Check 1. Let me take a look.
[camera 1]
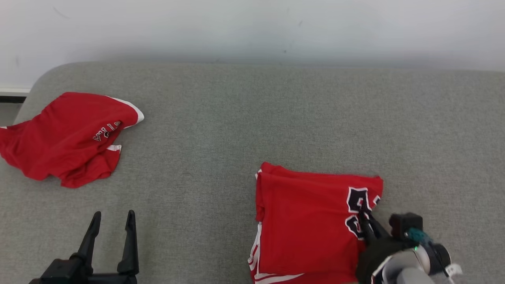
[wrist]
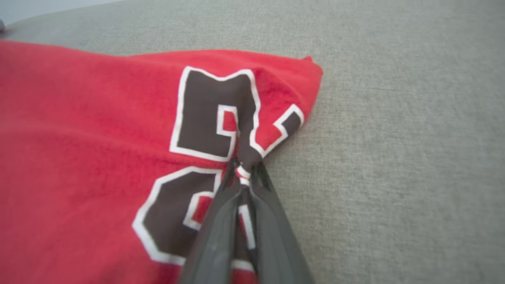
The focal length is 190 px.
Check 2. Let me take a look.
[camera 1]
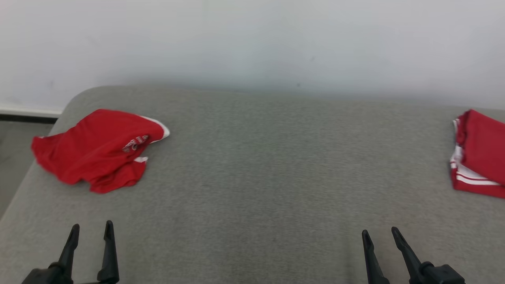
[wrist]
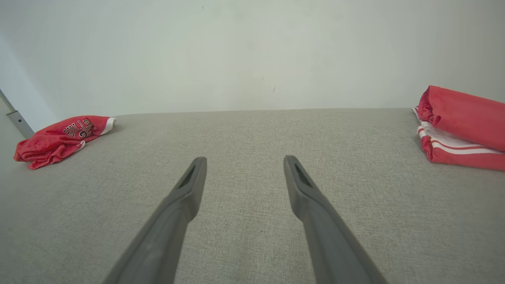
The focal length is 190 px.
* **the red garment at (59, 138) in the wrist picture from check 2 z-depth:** 37.5 cm
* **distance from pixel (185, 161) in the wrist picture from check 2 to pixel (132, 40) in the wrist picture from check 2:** 58.3 cm
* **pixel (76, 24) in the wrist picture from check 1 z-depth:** 22.7 cm
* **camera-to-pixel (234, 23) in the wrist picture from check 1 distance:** 17.8 cm
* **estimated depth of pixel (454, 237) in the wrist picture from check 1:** 7.4 cm
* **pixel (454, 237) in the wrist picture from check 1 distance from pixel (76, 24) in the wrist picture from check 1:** 38.1 cm
